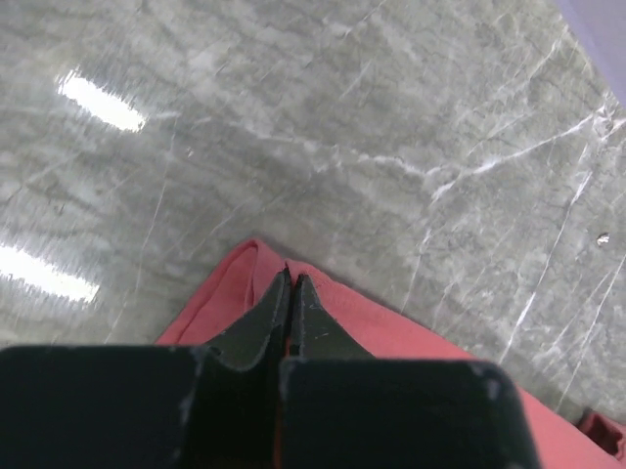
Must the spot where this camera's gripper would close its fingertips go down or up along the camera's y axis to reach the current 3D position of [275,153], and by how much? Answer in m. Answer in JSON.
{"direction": "up", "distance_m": 0.064}

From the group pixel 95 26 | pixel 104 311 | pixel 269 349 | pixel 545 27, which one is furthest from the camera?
pixel 545 27

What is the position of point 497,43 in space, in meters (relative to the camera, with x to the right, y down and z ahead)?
(0.124, -0.129, 0.253)

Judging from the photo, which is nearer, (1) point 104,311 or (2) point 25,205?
(2) point 25,205

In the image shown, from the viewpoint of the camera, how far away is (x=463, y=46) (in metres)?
0.24

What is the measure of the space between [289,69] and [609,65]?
257mm

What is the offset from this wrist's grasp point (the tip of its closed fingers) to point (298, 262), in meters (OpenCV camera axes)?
(-0.002, -0.002, 0.082)

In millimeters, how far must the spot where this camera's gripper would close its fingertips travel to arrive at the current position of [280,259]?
78

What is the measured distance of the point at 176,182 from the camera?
0.648 feet

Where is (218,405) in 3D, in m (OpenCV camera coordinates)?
(-0.011, 0.019, 0.043)

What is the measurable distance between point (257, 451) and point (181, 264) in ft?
0.51

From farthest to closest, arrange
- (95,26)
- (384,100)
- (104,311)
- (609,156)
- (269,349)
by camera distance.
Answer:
(609,156) > (384,100) > (104,311) > (95,26) > (269,349)

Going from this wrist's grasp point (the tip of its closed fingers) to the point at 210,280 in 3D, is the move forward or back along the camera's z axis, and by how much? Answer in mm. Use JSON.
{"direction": "forward", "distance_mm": 64}

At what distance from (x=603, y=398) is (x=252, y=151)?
44.3 cm

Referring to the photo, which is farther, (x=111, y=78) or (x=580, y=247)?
(x=580, y=247)

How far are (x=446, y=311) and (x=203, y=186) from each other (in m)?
0.20

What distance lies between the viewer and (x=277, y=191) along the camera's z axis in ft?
0.72

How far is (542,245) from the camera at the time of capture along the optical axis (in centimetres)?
31.2

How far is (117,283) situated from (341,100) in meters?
0.16

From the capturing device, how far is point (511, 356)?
327mm

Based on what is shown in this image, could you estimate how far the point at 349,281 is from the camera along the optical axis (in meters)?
0.25

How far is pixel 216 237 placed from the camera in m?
0.21

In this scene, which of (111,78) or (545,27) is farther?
(545,27)

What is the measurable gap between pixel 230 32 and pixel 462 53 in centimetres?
14.9

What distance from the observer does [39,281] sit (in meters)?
0.18

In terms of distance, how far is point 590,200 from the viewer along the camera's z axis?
322mm

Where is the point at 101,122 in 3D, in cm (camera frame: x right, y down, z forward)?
(-9.9, -5.4, 17.9)
